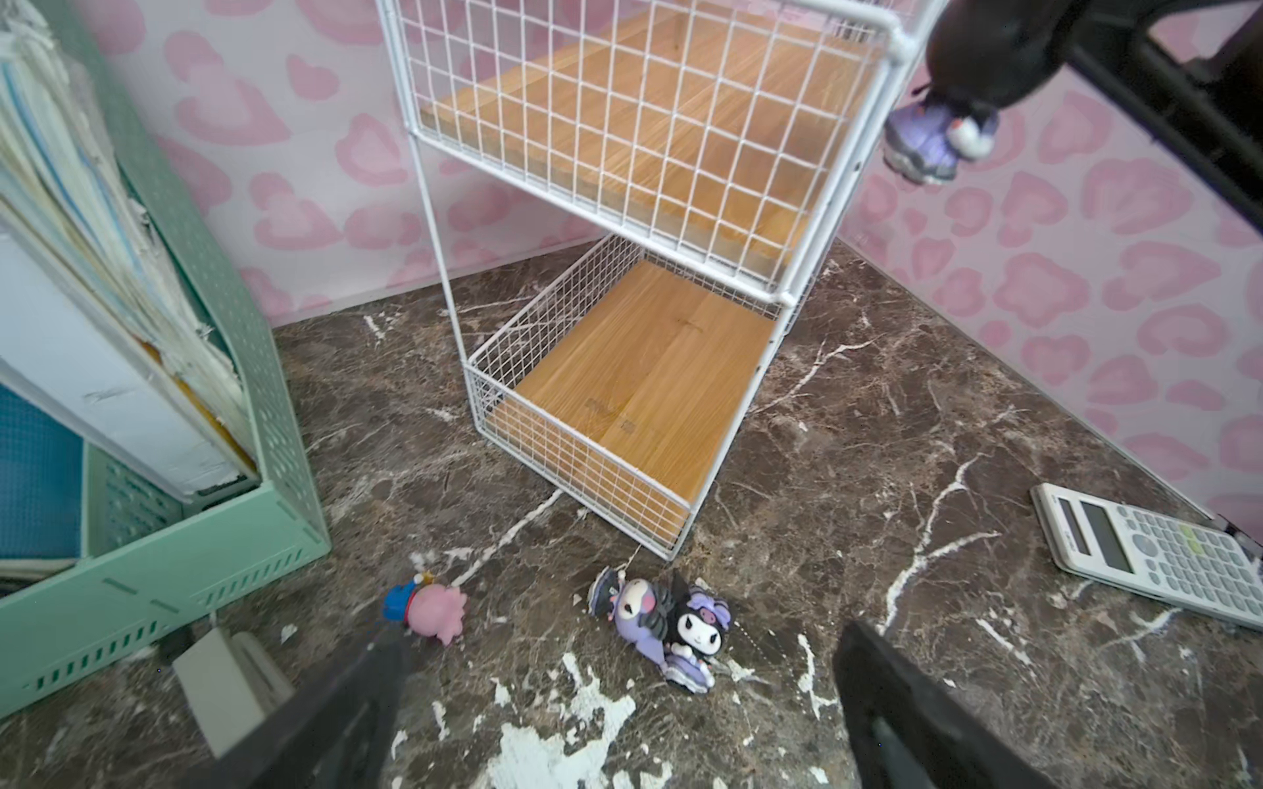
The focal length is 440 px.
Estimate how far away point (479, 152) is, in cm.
20.5
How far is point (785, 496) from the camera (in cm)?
39.0
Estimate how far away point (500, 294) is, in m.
0.51
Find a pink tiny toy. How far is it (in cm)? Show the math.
Position in the image: (427, 606)
Edges: (391, 590), (461, 622)
Apparent size = sqrt((461 - 391)^2 + (622 - 590)^2) = 77 px
True size ≈ 5.0 cm
Distance = focal length * true size / apparent size = 440 * 5.0 / 77 = 28.6 cm
